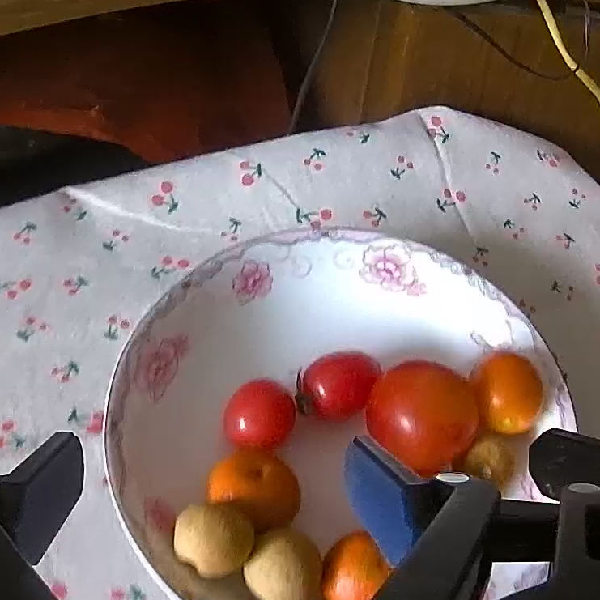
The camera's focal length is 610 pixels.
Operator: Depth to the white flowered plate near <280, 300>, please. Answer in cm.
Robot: 27 centimeters
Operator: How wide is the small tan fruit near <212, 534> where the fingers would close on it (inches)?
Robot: 1 inch
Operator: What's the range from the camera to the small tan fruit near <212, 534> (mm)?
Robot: 183 millimeters
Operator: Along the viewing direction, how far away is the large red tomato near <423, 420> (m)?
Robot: 0.20 meters
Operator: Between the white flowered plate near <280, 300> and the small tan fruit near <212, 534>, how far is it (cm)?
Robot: 12 centimeters
